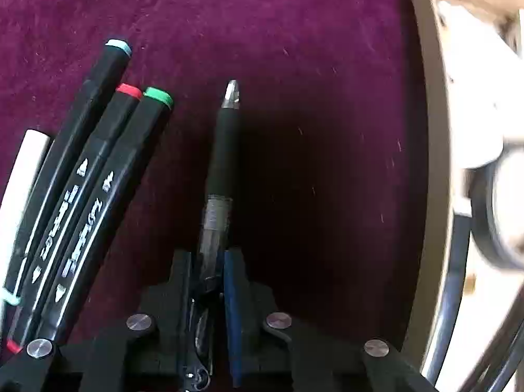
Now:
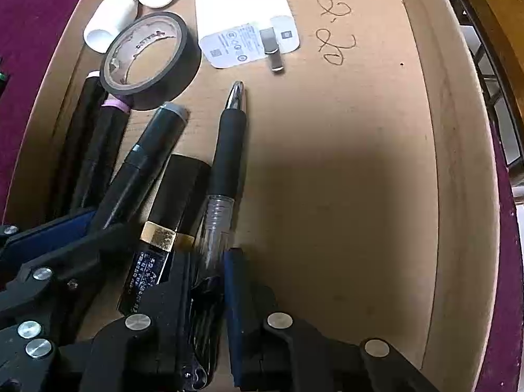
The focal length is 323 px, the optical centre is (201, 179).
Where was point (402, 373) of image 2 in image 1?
on the gripper
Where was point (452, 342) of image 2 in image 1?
on the gripper
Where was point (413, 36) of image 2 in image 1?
out of view
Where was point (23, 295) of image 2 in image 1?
on the gripper
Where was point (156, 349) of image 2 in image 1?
on the gripper
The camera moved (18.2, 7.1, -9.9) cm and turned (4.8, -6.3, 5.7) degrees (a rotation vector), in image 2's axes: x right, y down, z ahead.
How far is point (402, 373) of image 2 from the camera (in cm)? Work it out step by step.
Same point in image 1: it moves with the camera, so can't triangulate
Depth by eye ≈ 5.4 cm
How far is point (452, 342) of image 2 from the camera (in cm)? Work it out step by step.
Same point in image 1: it moves with the camera, so can't triangulate
Depth by eye ≈ 7.5 cm
